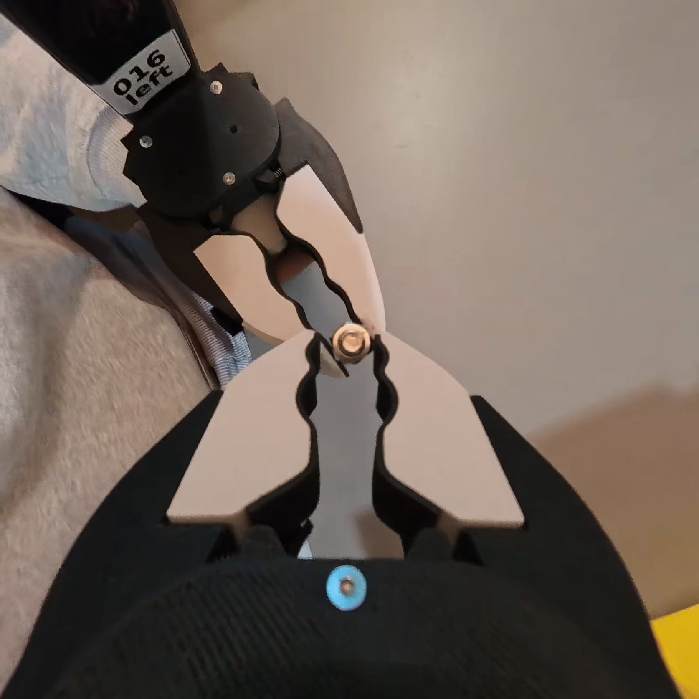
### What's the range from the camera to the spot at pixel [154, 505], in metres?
approx. 0.065 m

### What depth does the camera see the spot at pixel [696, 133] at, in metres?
approx. 0.255 m

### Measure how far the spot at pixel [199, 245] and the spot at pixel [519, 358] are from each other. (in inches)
approx. 9.2 in

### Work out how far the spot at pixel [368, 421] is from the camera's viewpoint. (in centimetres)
approx. 27.0 cm

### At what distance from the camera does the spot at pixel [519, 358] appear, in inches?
approx. 10.2 in

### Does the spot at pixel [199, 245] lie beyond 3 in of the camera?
yes

